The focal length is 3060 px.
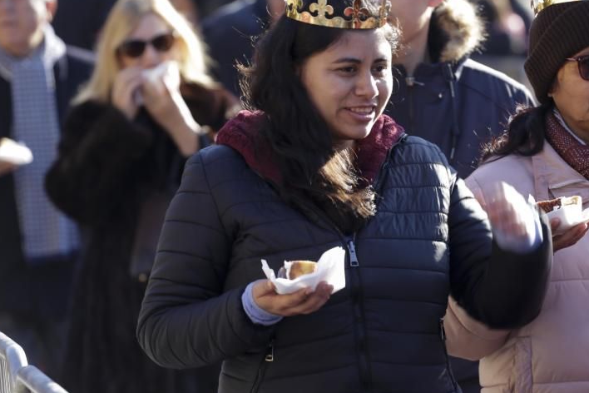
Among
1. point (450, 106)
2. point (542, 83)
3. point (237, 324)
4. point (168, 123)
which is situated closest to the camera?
point (237, 324)

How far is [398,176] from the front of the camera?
7.36 m

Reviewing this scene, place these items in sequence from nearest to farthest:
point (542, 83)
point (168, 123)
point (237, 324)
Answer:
1. point (237, 324)
2. point (542, 83)
3. point (168, 123)

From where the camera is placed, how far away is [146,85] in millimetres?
11709

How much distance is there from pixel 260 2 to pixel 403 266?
9784 mm

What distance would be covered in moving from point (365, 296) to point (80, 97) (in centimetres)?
544

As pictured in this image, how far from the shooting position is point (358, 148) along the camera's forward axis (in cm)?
750

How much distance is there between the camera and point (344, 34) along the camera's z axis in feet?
24.2

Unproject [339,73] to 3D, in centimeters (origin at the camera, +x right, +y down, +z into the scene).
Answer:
(11, -29, 734)

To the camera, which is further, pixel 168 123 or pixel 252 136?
pixel 168 123

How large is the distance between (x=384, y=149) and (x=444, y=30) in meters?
2.45

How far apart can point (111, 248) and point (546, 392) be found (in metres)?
4.84

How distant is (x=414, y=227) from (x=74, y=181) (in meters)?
4.98

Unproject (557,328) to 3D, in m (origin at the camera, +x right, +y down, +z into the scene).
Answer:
(0.64, 0.32, 7.42)

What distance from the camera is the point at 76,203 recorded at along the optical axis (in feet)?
39.5

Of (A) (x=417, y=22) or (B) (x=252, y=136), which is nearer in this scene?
(B) (x=252, y=136)

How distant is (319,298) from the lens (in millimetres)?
6497

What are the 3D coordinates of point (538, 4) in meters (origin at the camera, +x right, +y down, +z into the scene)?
(0.65, -0.51, 8.17)

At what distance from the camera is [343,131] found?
7370 millimetres

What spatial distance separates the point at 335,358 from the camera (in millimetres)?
6954

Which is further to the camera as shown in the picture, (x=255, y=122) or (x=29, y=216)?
(x=29, y=216)

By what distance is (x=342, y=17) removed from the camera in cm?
736

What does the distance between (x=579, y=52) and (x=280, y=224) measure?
45.8 inches
